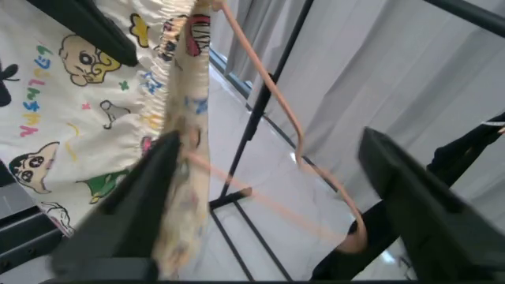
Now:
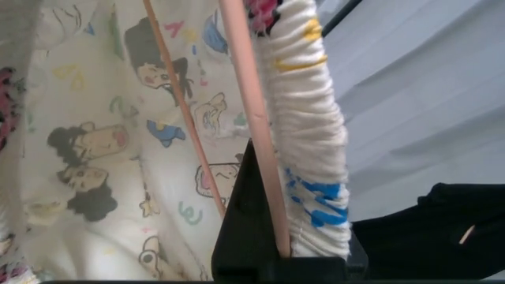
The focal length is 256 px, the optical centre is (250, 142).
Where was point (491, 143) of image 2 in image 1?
[458, 93]
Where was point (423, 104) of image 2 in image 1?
[388, 86]
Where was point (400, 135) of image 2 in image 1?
[383, 119]
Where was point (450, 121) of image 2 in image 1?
[416, 90]
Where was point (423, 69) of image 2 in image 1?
[374, 59]
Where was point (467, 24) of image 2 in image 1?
[389, 13]
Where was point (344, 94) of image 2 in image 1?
[320, 105]
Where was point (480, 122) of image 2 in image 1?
[440, 81]
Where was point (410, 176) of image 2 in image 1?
[409, 149]
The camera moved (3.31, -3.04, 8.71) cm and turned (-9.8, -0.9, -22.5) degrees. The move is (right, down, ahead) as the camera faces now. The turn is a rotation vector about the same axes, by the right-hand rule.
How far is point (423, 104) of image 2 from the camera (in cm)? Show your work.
Same point in image 1: (388, 86)
Lens distortion: small
Without the rotation = (388, 86) rotated by (9.8, 0.9, 22.5) degrees = (418, 100)
Shift in x = 418 - 423 = -5 px, too small to triangulate
Estimated depth ≈ 118.2 cm
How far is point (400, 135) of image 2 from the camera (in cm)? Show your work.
Same point in image 1: (383, 119)
Lens distortion: small
Without the rotation = (383, 119) rotated by (9.8, 0.9, 22.5) degrees = (397, 130)
Shift in y = 130 - 135 = -5 px, too small to triangulate
Estimated depth ≈ 126.3 cm
